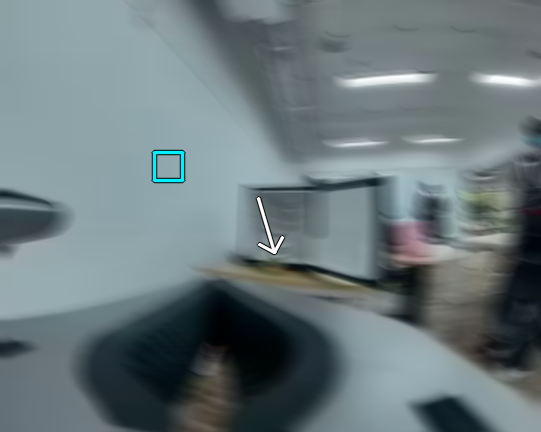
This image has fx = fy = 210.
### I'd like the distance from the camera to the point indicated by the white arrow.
117.6 cm

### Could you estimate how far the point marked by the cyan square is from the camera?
111.1 cm

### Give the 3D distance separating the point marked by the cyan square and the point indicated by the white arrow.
77.3 cm

